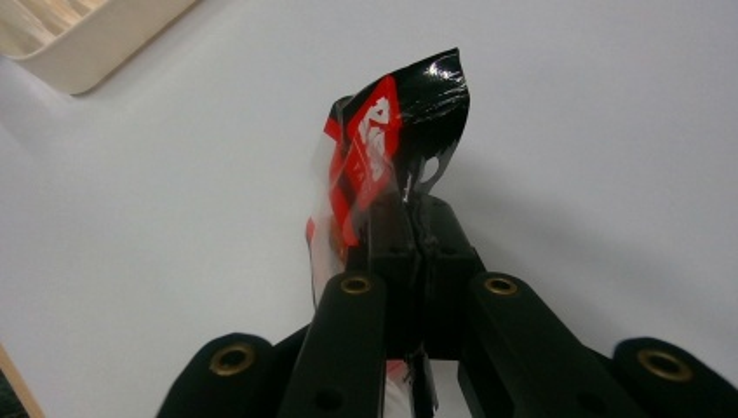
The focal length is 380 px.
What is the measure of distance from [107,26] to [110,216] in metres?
0.159

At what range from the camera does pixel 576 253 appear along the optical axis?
205 mm

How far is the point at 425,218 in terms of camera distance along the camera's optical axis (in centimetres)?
9.6

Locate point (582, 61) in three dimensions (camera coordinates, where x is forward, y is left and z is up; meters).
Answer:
(0.260, -0.148, 0.102)

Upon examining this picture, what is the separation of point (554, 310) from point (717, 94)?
17.6 cm

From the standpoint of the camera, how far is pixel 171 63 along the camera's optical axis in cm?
32.8

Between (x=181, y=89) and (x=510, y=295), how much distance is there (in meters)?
0.322

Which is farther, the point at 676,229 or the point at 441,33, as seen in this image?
the point at 441,33

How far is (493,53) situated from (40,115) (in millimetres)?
379

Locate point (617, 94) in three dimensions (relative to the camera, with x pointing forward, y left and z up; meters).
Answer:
(0.244, -0.162, 0.074)

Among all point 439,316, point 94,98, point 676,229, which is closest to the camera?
point 439,316

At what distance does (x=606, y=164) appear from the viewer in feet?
0.737

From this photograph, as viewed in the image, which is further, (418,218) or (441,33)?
(441,33)

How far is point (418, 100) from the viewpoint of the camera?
0.339ft

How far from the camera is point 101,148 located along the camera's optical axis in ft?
0.973

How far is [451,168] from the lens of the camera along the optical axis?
0.790 ft

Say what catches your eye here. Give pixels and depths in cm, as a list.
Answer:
- wrapper [383,143]: 10.9 cm
- tray [77,42]: 29.3 cm

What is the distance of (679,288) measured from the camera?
7.48 inches
